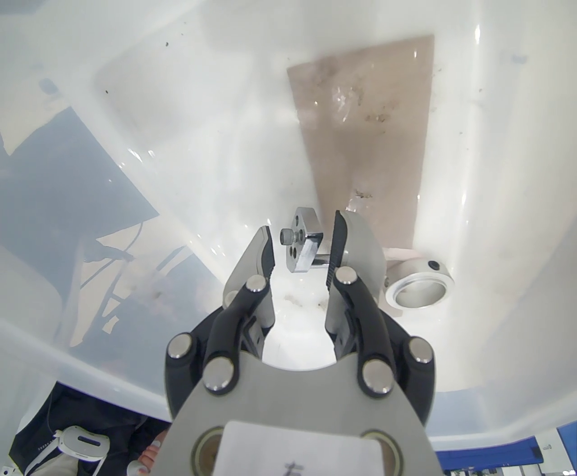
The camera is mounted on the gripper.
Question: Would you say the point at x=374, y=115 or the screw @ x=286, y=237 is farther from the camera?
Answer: The screw @ x=286, y=237.

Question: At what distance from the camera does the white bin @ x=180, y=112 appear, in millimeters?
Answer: 100 mm.

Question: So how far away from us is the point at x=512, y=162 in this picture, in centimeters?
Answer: 11 cm.

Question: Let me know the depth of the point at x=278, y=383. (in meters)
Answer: 0.06 m.

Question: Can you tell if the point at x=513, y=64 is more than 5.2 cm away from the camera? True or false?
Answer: True.

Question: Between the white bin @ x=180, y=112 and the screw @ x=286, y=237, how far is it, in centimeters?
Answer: 8 cm.

